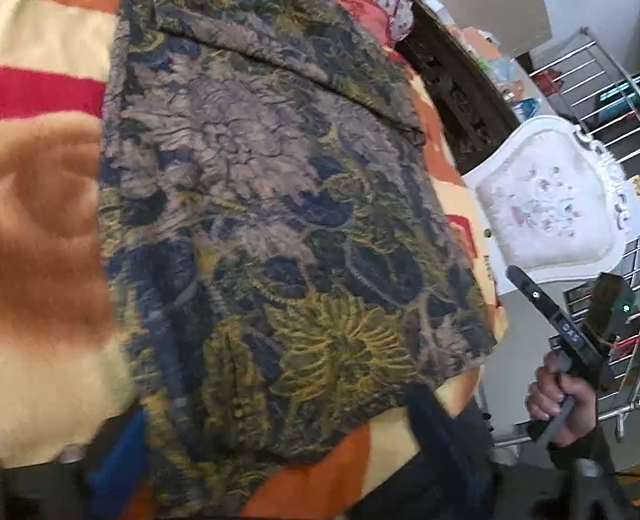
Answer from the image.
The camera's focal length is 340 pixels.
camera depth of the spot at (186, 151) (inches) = 5.8
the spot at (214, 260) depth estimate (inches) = 5.4
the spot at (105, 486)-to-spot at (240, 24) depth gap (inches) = 7.5
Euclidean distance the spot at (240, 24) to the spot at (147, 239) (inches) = 9.8
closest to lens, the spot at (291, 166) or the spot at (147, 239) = spot at (147, 239)
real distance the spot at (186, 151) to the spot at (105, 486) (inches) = 5.6
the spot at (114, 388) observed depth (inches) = 3.4
